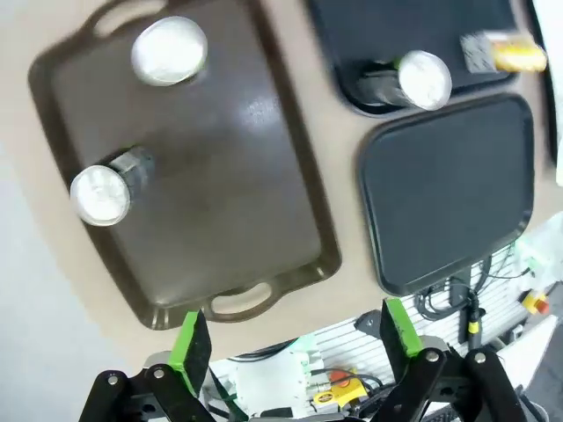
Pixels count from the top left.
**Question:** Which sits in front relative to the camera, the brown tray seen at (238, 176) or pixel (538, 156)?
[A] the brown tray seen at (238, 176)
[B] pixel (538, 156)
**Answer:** [A]

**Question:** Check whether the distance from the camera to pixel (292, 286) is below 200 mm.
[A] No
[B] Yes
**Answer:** [A]

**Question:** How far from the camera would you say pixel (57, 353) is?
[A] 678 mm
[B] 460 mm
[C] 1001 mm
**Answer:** [C]

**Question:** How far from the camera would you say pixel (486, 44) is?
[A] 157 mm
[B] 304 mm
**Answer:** [B]

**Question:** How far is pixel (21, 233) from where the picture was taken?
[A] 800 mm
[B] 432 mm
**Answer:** [A]

